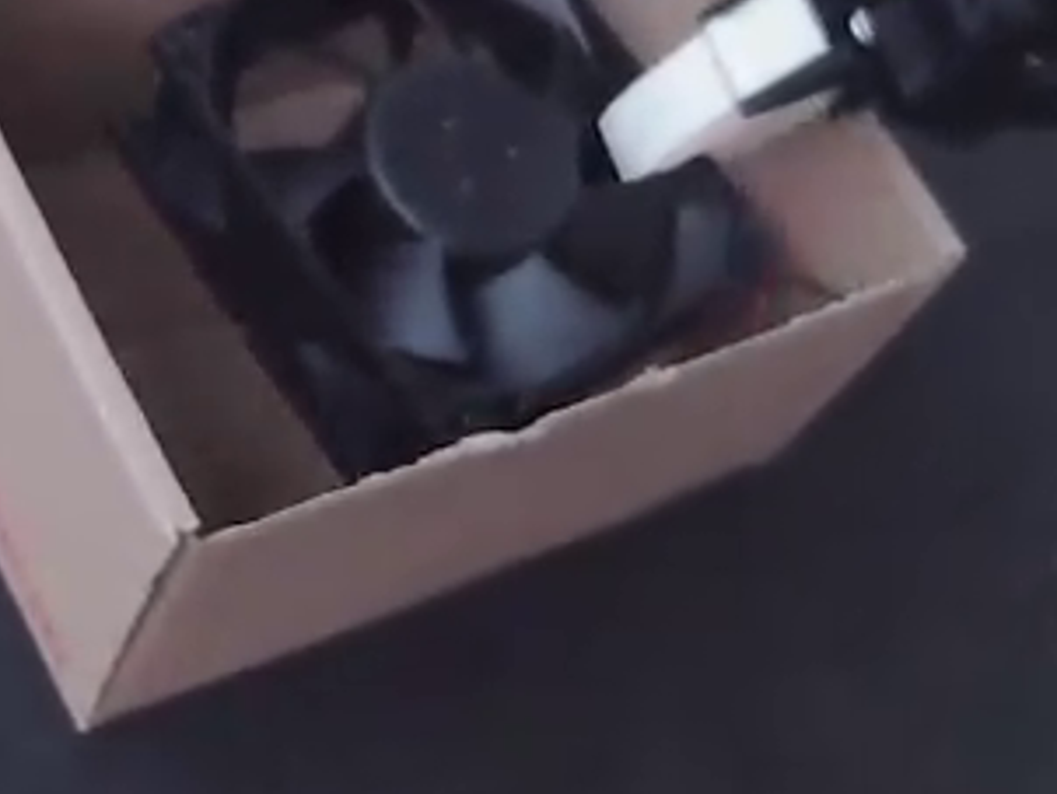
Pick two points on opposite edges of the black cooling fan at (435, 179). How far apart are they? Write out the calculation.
Actual size: about 9.7 cm
Edge pixels: (235, 313), (625, 53)
Size in pixels = sqrt((625 - 235)^2 + (313 - 53)^2) = 469 px
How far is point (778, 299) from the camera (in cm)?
40.8
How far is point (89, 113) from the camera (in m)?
0.41
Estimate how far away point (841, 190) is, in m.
0.38
